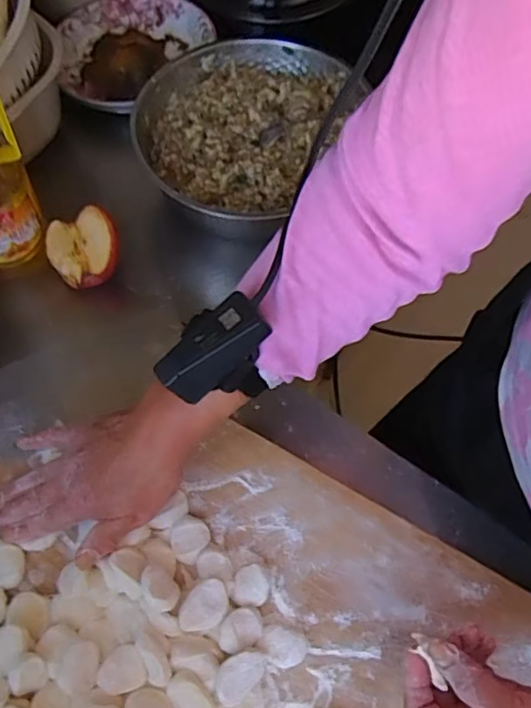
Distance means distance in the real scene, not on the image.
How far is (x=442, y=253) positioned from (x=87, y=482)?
11.11 inches

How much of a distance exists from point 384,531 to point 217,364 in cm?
22.3

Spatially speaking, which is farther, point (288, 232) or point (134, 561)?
point (134, 561)

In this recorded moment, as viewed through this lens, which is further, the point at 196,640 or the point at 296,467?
the point at 296,467

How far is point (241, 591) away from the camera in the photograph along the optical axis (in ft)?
1.354

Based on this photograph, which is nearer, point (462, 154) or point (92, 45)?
point (462, 154)

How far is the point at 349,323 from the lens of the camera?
0.370 m

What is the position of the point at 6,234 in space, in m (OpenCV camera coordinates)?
(-0.243, -0.109, 0.521)

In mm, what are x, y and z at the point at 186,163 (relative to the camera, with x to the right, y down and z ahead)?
(-82, -185, 589)

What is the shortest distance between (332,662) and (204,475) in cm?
17.9

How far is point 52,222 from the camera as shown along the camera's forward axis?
558mm

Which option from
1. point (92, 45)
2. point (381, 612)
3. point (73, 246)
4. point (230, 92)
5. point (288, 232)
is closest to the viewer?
point (288, 232)

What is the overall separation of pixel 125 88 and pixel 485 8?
525 millimetres

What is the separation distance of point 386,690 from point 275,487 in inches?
6.87

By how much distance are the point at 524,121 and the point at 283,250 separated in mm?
135

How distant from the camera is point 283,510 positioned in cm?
46.2

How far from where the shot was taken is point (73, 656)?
369 mm

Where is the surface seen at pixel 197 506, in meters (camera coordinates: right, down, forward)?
(-0.058, 0.129, 0.454)

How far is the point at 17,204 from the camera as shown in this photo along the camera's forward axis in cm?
51.2

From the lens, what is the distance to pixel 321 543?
449 mm

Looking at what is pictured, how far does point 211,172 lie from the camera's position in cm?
58.3

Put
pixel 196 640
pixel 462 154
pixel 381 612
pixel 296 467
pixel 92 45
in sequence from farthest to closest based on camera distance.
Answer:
pixel 92 45
pixel 296 467
pixel 381 612
pixel 196 640
pixel 462 154

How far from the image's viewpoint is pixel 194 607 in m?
0.390
